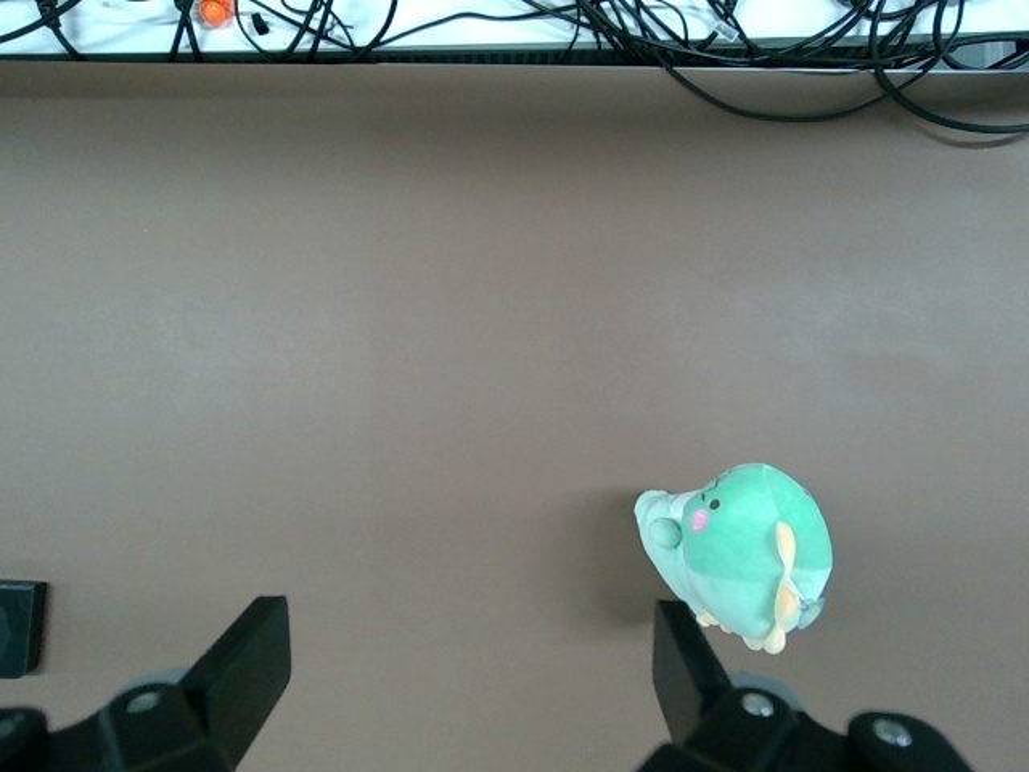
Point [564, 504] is 0.0in above the table.
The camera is 23.5in above the table.
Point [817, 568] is 6.9in above the table.
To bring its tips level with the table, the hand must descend 17.0in.
